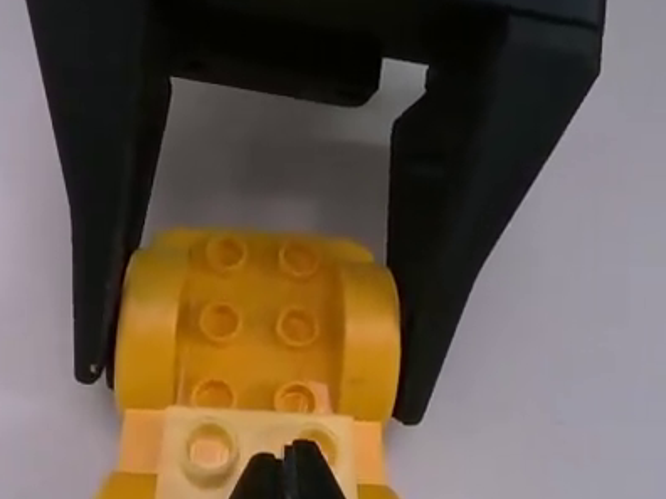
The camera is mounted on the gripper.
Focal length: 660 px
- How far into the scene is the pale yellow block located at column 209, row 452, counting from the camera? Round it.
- 11 centimeters.
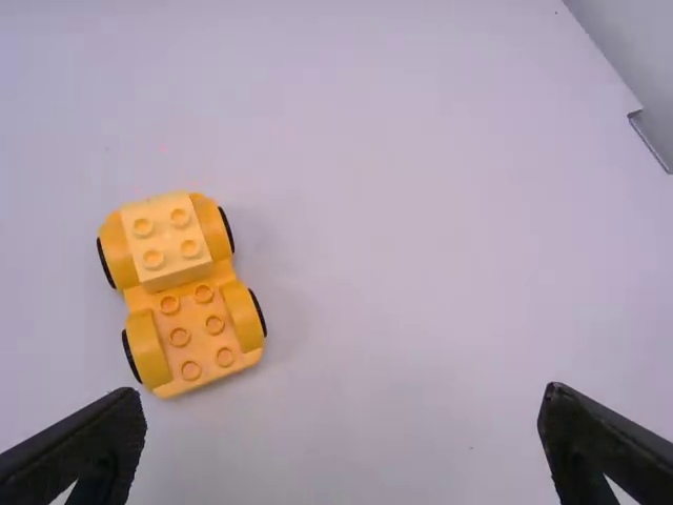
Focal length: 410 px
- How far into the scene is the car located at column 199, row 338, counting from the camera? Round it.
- 19 centimeters.
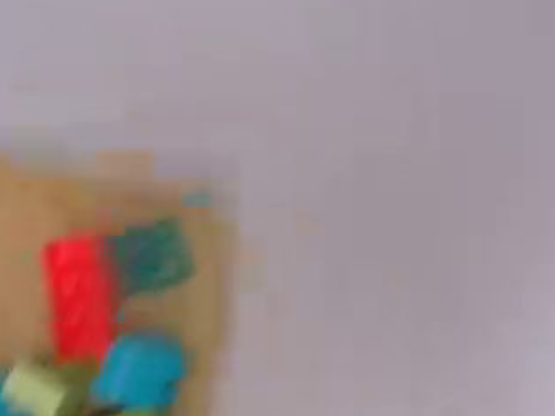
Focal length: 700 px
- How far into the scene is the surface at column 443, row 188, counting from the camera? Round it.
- 33 centimeters.
